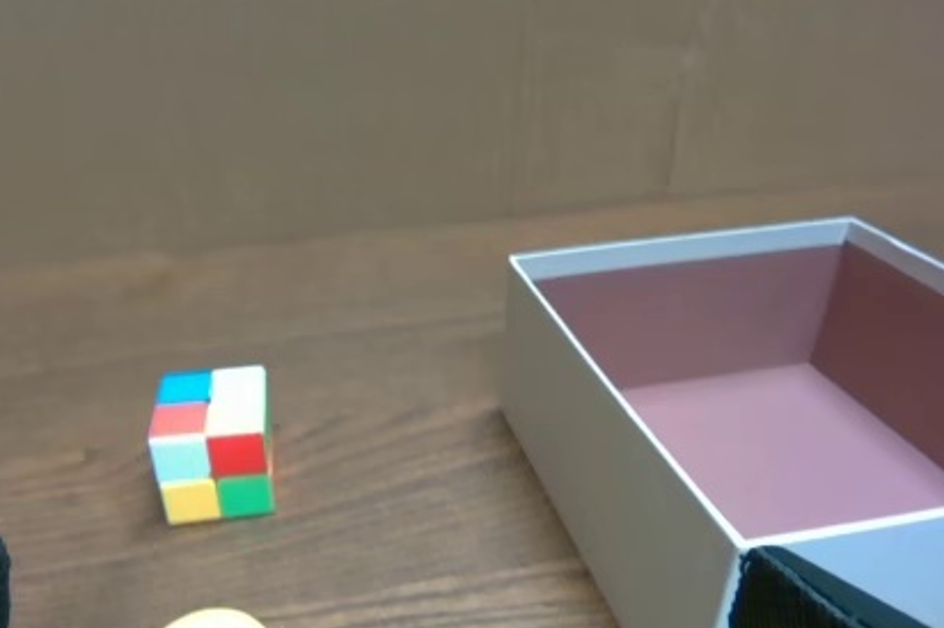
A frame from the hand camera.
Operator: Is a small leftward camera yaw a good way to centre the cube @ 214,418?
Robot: Yes.
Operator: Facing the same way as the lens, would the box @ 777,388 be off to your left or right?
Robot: Right.
